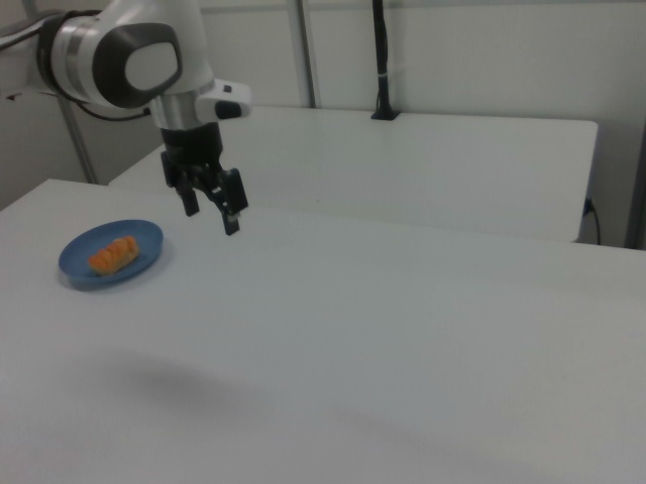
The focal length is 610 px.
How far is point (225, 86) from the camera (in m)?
0.783
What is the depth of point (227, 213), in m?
0.837
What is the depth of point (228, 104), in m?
0.763
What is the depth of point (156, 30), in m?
0.670
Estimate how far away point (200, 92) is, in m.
0.751
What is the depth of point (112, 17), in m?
0.652
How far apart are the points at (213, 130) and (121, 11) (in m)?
0.188
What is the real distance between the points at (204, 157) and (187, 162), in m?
0.023
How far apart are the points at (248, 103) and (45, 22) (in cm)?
24.3
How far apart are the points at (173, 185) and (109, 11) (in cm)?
29.1
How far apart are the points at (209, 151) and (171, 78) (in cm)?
13.1
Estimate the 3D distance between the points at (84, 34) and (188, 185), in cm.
27.7
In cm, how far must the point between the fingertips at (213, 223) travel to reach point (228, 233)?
5.0
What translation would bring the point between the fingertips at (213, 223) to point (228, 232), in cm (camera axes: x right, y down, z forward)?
2.8, 1.4, -3.9
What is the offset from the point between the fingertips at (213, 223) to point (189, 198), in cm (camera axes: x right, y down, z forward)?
-3.7, -3.8, 0.7
